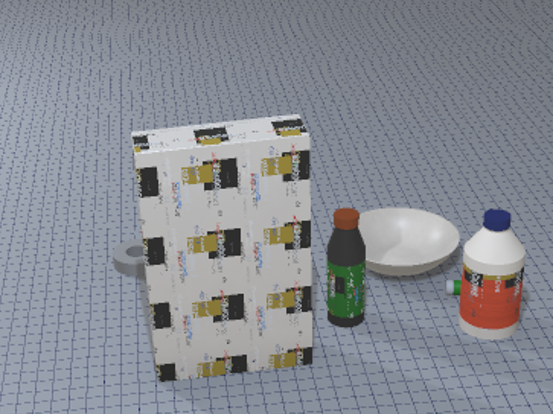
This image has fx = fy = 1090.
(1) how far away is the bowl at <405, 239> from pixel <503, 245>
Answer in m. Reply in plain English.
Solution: The real-world distance between pixel <503, 245> and the bowl at <405, 239> is approximately 0.26 m.
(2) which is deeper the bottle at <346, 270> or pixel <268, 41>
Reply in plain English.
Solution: Of the pair the bottle at <346, 270> and pixel <268, 41>, the one farther out is pixel <268, 41>.
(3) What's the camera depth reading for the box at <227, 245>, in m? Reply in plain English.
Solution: The box at <227, 245> is at a depth of 1.19 m.
